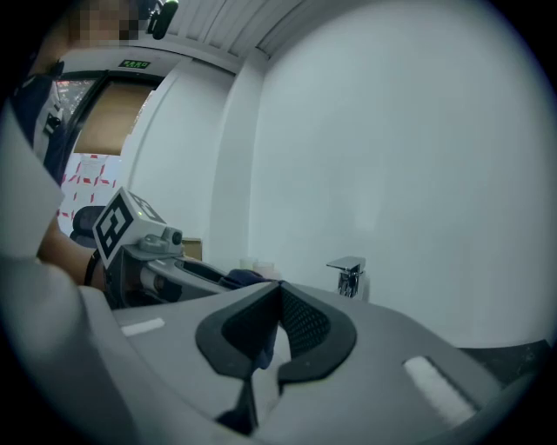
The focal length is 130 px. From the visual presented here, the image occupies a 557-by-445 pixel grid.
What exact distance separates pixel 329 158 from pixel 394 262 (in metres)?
0.31

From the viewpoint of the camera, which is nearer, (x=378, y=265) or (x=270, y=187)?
(x=378, y=265)

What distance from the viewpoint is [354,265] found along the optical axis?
19.6 centimetres

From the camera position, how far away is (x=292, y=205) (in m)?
0.44

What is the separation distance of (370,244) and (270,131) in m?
0.66

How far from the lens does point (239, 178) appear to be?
25.08 inches

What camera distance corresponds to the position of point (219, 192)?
0.58m

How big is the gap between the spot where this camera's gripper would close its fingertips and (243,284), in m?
0.03

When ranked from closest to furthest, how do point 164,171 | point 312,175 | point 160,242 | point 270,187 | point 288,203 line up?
point 160,242
point 312,175
point 288,203
point 270,187
point 164,171

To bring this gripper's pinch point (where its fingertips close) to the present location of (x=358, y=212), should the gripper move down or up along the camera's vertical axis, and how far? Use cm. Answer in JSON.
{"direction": "up", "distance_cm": 7.1}

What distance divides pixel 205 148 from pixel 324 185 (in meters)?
0.88

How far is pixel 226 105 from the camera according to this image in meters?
0.69

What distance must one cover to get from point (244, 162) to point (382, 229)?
26.32 inches

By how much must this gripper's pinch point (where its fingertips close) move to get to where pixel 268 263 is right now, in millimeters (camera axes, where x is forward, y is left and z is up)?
(359, 38, -107)

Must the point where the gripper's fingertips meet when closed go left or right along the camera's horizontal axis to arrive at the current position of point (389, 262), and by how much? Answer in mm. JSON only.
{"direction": "right", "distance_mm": 224}

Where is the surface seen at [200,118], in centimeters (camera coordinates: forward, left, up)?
(74.8, 60.0, 76.4)

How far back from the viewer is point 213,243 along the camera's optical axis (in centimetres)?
55.0

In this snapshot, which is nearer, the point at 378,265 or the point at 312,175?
the point at 378,265

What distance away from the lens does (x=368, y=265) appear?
0.24 m

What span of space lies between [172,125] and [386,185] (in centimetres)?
120.8

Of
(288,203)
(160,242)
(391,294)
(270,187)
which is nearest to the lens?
(160,242)

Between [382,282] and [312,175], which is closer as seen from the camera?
[382,282]

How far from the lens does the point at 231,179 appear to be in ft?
2.00

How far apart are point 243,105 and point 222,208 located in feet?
2.20

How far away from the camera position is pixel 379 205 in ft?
0.79

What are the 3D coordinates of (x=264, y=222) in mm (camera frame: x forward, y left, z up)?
(553, 70, -11)

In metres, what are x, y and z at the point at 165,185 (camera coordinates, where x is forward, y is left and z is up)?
(0.643, 0.706, 0.214)
